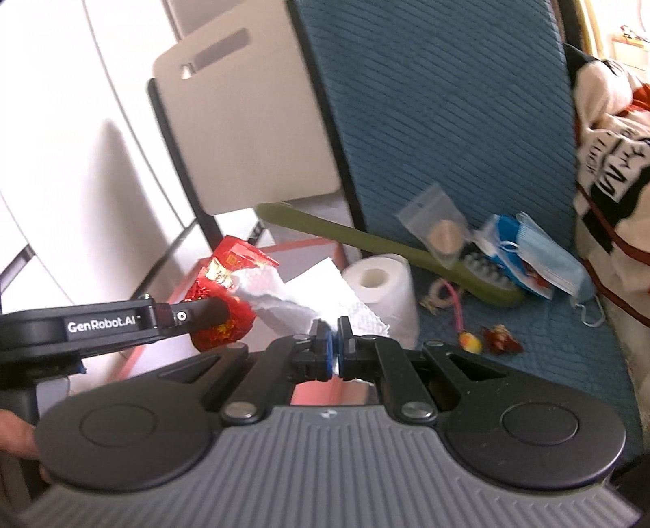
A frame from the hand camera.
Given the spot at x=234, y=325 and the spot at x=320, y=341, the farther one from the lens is the spot at x=234, y=325.
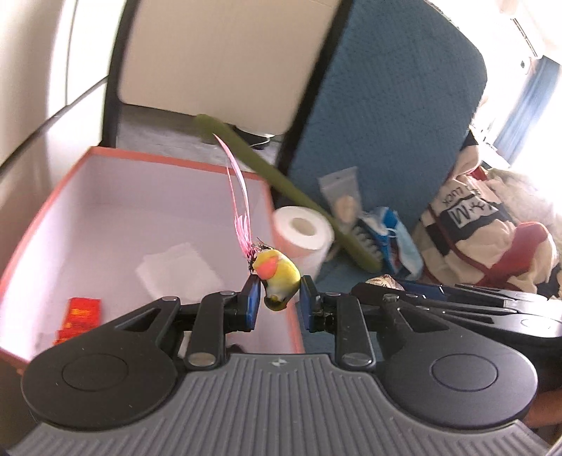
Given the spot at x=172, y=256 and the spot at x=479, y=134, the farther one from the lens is the spot at x=479, y=134.
